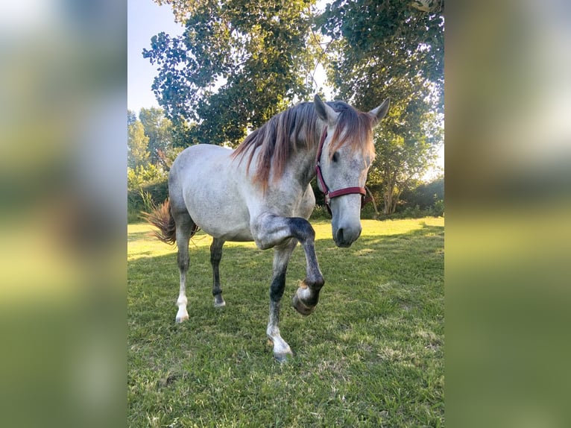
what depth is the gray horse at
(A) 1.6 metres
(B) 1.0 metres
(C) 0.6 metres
A
